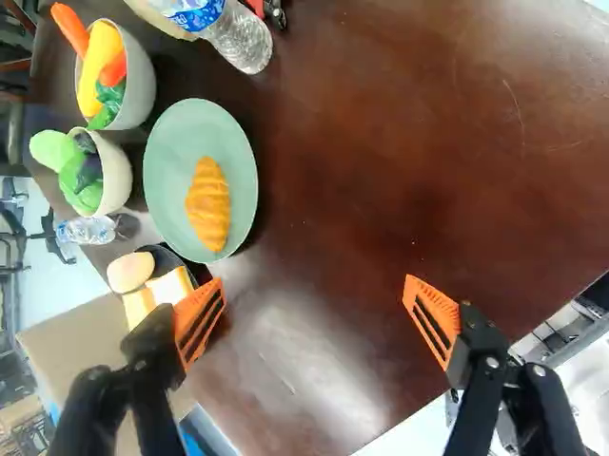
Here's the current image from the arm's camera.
Please work out how wide the golden croissant is. Report lengths in inches. Reply in plain English. I'd estimate 2.4 inches.
Which is farther from the spot the photo was taken from, the bottle at x=238, y=33 or the golden croissant? Reply in plain English. The golden croissant, by depth.
What would a ruler say the golden croissant is, lengthwise? Report lengths in inches. Reply in plain English. I'd guess 5.2 inches.
